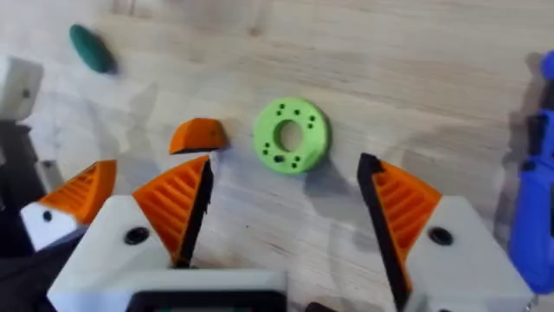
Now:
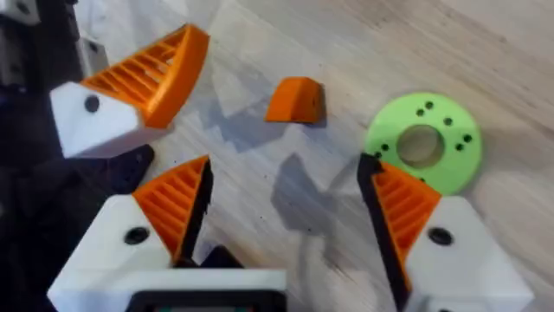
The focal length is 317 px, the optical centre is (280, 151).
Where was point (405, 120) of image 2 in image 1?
[272, 121]
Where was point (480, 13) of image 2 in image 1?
[293, 37]
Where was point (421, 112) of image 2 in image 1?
[279, 112]
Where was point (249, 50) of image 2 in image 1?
[164, 115]
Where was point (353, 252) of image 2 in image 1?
[281, 230]
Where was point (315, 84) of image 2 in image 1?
[211, 121]
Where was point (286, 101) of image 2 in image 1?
[179, 137]
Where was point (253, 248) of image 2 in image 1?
[213, 259]
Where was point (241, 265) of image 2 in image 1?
hidden
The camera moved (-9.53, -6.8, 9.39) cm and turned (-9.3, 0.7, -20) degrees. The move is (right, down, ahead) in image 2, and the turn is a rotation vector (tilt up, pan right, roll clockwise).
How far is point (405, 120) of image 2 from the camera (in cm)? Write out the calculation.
Match in image 1: (272, 121)
Lens distortion: small
Corrected for the turn = (272, 121) rotated by (9.3, -0.7, 20) degrees = (288, 67)
Shift in x = 288 - 405 = -117 px
Pixels from centre = 288 - 280 = 8 px
Depth = (focal length * move right - pixels from centre * move ahead) / shift = (317 * (-9.53) - 8 * 9.39) / (-117) = (-3021.01 - 75.12) / (-117) = -3096.13 / (-117) = 26.5 cm
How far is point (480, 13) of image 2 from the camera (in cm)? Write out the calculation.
Match in image 1: (293, 37)
Lens distortion: small
Corrected for the turn = (293, 37) rotated by (9.3, -0.7, 20) degrees = (340, -12)
Shift in x = 340 - 480 = -140 px
Pixels from centre = 340 - 280 = 60 px
Depth = (focal length * move right - pixels from centre * move ahead) / shift = (317 * (-9.53) - 60 * 9.39) / (-140) = (-3021.01 - 563.4) / (-140) = -3584.41 / (-140) = 25.6 cm
